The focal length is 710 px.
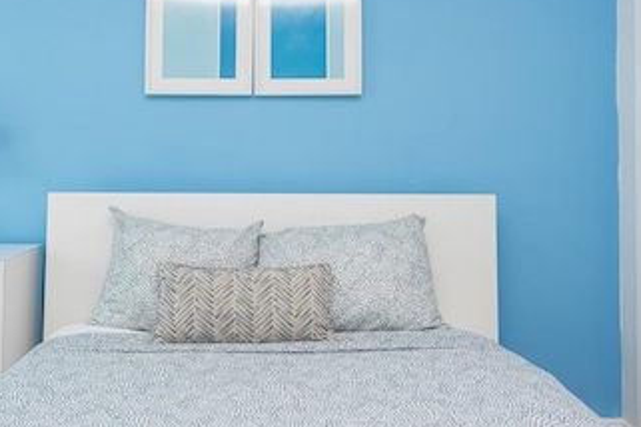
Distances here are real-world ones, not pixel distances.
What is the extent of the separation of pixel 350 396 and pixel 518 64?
1.77 m

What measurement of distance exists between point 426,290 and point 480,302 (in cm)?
39

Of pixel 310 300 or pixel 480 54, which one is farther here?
pixel 480 54

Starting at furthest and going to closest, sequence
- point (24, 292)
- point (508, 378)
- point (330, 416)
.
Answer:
1. point (24, 292)
2. point (508, 378)
3. point (330, 416)

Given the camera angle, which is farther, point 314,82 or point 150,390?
point 314,82

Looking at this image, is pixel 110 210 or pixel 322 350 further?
pixel 110 210

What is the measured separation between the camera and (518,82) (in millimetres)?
2883

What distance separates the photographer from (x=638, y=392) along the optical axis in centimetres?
276

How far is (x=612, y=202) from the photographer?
290 centimetres

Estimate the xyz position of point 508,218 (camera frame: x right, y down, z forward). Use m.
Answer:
(0.75, 0.02, 2.88)

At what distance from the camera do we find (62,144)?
2777mm

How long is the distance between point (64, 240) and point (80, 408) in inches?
52.2

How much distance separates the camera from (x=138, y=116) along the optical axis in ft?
9.17

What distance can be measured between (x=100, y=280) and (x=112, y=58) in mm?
883

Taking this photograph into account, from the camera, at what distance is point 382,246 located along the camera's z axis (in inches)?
96.8

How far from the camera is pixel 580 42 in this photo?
2899 mm

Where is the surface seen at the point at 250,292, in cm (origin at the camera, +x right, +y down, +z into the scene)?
(-22, 24, 214)

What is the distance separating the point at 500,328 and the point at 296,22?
4.79 feet

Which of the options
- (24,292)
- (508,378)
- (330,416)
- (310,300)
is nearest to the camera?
(330,416)

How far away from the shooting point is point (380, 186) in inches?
112

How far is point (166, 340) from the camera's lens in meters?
2.13

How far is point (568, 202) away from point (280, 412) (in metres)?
1.82

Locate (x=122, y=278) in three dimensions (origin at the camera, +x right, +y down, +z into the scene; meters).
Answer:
(-0.68, 0.22, 2.40)
